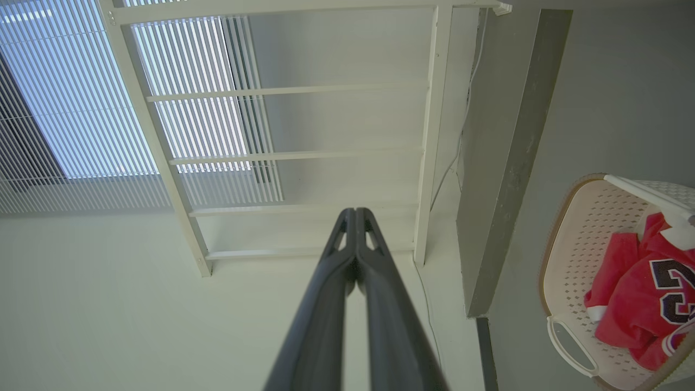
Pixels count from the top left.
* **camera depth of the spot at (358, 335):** 0.968 m.
